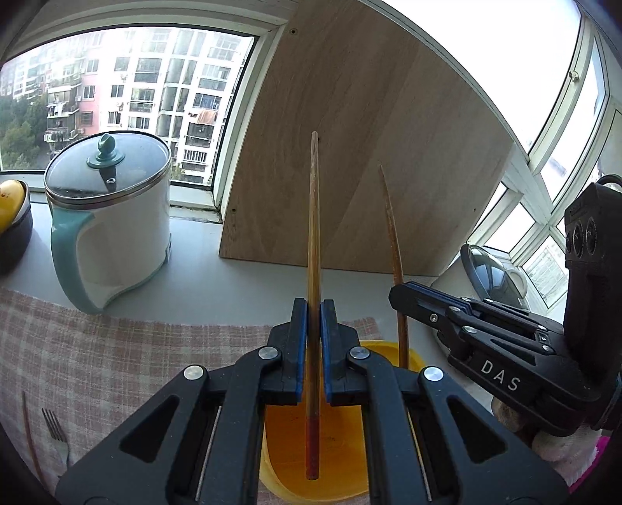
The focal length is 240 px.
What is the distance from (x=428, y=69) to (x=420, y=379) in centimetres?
37.6

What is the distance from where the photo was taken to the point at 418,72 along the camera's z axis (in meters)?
0.25

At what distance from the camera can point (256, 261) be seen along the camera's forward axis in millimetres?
374

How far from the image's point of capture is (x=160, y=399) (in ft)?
0.16

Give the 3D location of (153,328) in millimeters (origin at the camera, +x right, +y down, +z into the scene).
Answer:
(-184, 97, 223)

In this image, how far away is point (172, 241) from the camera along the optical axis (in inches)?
12.94

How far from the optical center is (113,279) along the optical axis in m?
0.20

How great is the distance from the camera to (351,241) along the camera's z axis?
40.5 cm

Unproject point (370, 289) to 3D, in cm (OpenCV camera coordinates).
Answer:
(10.9, 8.2, 43.6)

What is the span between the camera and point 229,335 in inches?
10.49

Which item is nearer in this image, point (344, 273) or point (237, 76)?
point (237, 76)

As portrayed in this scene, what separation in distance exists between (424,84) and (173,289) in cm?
45.4

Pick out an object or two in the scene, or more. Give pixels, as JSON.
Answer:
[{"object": "chopstick", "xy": [313, 249]}, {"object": "cup", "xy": [412, 359]}]

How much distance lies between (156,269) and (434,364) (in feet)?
1.54

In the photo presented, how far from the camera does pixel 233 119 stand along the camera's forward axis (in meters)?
0.31

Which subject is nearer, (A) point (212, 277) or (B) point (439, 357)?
(A) point (212, 277)

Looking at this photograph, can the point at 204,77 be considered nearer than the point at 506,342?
No

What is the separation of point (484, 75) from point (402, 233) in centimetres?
46.3
